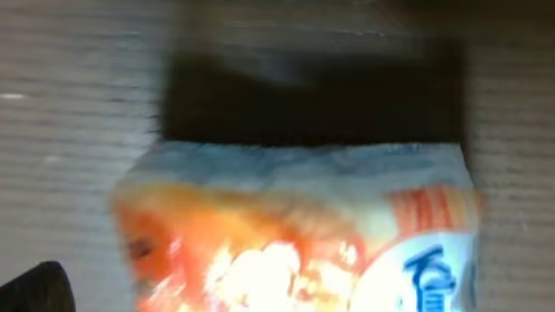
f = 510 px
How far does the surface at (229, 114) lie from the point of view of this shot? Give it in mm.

approximately 121 mm

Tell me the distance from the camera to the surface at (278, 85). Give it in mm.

approximately 117 mm

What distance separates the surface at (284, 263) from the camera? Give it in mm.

approximately 98 mm

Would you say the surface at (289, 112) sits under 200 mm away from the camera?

yes

